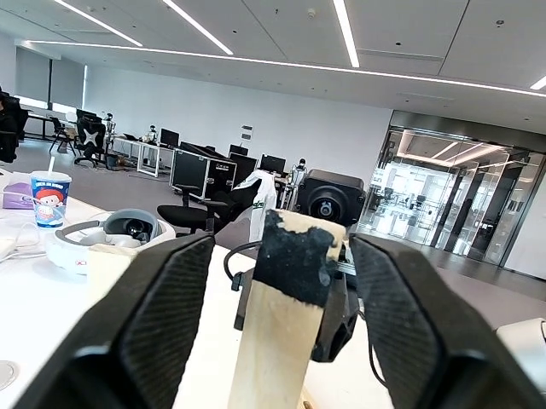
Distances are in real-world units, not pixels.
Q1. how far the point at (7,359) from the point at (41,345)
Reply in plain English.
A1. Roughly 4.1 centimetres in a straight line.

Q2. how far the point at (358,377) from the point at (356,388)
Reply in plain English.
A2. Roughly 2.6 centimetres in a straight line.

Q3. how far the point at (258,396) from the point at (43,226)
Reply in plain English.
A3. Roughly 92.0 centimetres in a straight line.

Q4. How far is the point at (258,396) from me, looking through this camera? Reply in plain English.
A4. Approximately 11.5 centimetres.

